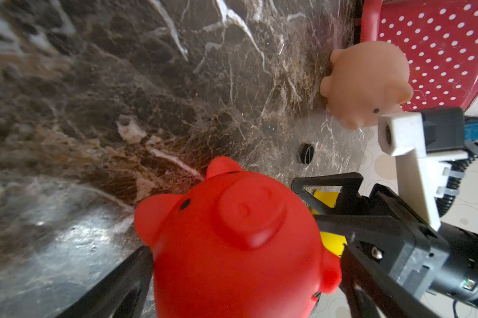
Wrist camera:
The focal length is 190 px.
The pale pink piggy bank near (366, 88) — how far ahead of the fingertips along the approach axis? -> 193 mm
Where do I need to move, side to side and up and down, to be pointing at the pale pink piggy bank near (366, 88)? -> right by 160 mm / up by 43 mm
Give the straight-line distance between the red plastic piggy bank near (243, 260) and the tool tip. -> 9 mm
